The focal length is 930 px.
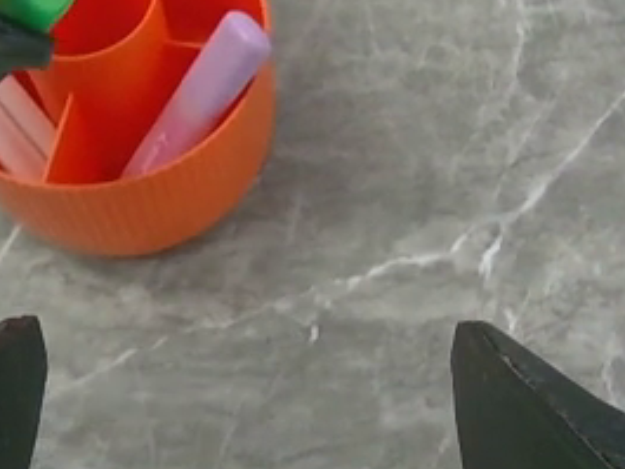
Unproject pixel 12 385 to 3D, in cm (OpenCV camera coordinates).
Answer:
(-4.3, 2.2, 13.1)

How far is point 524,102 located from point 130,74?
216 mm

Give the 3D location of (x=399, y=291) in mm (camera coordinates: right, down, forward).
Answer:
(41, 27, 440)

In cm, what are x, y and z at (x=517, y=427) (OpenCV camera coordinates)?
(2.4, 2.2, 10.8)

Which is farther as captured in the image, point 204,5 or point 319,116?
point 319,116

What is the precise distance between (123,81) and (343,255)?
0.460 ft

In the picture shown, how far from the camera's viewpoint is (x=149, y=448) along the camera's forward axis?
41.0 centimetres

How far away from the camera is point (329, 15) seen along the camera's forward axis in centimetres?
50.6

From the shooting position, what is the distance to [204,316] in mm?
435

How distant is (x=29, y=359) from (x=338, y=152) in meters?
0.341

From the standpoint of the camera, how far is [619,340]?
0.430 metres

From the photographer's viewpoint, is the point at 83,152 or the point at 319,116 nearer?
the point at 83,152

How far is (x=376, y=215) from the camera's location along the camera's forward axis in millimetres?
456

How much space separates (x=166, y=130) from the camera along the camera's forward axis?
0.383 metres

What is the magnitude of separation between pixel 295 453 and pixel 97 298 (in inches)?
4.71

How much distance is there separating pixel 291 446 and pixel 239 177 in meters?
0.121

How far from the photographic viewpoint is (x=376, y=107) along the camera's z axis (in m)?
0.482

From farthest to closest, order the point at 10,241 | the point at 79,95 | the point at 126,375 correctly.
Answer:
the point at 10,241
the point at 126,375
the point at 79,95

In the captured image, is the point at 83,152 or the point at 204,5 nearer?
the point at 83,152

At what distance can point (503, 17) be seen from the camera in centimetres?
50.5

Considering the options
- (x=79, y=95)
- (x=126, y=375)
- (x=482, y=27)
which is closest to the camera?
(x=79, y=95)

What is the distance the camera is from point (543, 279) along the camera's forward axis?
0.443 meters

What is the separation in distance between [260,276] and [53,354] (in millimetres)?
104
